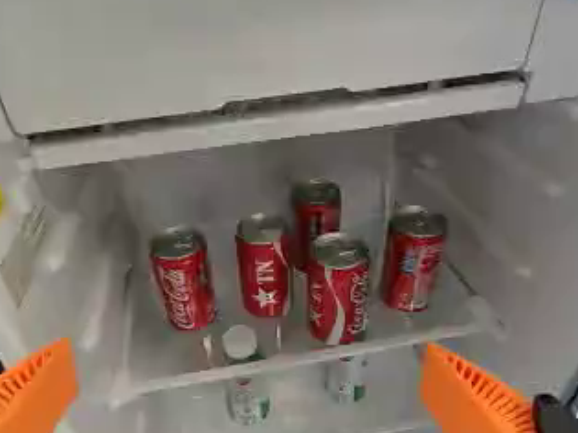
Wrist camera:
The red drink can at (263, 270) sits 443 millimetres from the camera.
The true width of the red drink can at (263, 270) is 47 millimetres.
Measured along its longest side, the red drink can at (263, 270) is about 111 millimetres.
